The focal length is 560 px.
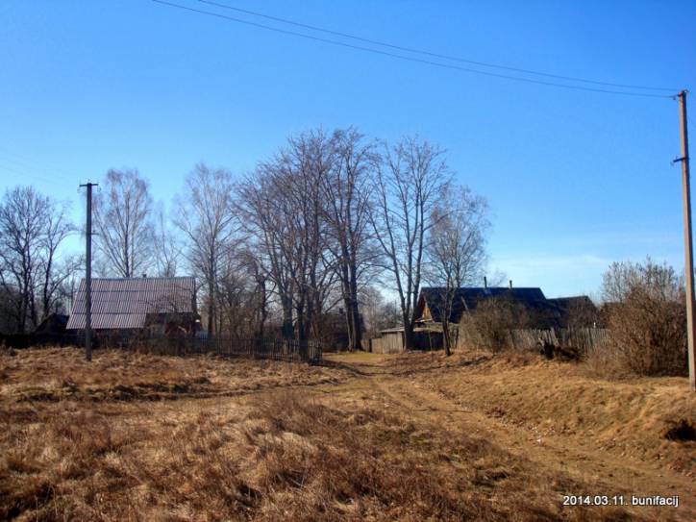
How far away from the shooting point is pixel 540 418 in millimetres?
13008

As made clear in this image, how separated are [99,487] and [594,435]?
903 cm

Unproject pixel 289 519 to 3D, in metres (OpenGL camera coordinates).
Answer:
(-0.57, -2.53, -5.43)

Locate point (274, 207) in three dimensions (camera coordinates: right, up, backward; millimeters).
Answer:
(-4612, 3376, -34812)

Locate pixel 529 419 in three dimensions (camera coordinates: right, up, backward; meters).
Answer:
(4.34, -3.79, -13.28)

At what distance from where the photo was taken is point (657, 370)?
46.1ft

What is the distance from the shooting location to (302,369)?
26422 mm

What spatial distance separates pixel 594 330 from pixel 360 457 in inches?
564

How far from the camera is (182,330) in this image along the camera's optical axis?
121 ft

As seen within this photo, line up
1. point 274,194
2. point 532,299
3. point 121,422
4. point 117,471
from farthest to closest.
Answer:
point 532,299 > point 274,194 > point 121,422 > point 117,471

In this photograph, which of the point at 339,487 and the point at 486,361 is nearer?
the point at 339,487

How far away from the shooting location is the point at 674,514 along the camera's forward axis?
6508 millimetres

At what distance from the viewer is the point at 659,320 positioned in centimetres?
1430

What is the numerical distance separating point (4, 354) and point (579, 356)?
2532 centimetres

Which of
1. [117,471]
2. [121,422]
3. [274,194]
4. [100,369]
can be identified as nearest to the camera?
[117,471]

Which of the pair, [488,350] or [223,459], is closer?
[223,459]

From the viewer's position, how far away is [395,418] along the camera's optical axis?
1127cm

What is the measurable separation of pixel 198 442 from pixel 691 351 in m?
10.0

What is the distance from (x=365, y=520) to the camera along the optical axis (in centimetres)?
550

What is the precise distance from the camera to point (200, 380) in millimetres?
19844

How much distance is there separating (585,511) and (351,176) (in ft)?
115

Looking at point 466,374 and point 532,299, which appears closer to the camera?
point 466,374

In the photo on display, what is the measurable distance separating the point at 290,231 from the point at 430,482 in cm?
2885
